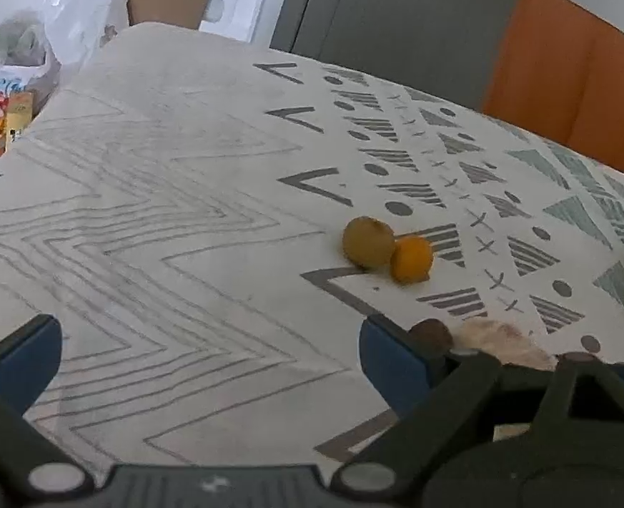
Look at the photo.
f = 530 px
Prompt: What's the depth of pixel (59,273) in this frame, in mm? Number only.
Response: 204

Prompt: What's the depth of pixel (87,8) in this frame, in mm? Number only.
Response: 1299

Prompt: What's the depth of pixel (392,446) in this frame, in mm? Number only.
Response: 73

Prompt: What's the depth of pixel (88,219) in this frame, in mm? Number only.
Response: 232

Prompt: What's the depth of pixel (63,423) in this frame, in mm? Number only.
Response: 160

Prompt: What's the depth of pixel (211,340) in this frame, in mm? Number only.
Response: 210

